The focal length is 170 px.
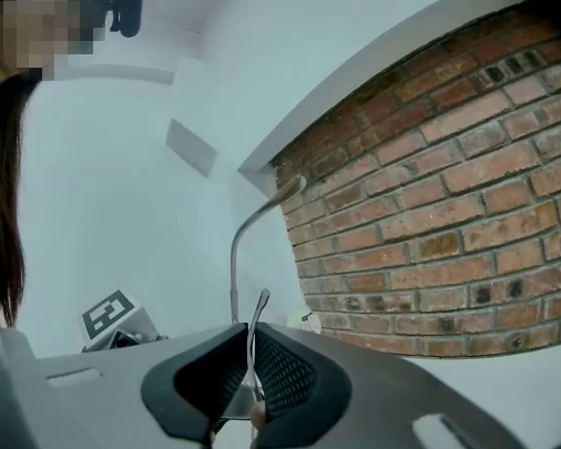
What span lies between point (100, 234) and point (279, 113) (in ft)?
2.118

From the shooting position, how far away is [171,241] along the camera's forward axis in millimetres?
468

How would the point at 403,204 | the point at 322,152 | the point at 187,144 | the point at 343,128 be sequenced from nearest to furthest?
the point at 403,204 < the point at 343,128 < the point at 322,152 < the point at 187,144

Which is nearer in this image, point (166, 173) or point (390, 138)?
point (390, 138)

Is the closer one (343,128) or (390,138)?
(390,138)

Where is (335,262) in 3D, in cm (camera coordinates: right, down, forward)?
(16.4, 10.9, 48.3)

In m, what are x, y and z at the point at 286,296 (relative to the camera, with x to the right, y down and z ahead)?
(0.025, 0.248, 0.547)

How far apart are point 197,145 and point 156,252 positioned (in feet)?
1.379

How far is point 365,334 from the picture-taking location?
1.292 feet

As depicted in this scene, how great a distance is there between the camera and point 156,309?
14.81 inches

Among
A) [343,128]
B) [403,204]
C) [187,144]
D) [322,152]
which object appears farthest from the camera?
[187,144]

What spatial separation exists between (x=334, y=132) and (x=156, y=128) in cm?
69.3

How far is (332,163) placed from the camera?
1.608 ft

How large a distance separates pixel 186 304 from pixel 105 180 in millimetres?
529

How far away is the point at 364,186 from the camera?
42.4 centimetres

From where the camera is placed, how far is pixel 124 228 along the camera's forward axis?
0.400 meters

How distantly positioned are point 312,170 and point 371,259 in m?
0.326

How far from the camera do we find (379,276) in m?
0.387

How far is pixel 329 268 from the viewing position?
496 mm

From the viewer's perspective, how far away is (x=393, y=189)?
372 mm

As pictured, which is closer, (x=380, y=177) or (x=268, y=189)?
(x=380, y=177)

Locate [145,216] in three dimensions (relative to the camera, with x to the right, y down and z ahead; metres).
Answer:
(-0.440, -0.036, 0.448)

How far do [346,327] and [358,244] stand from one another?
0.829 feet
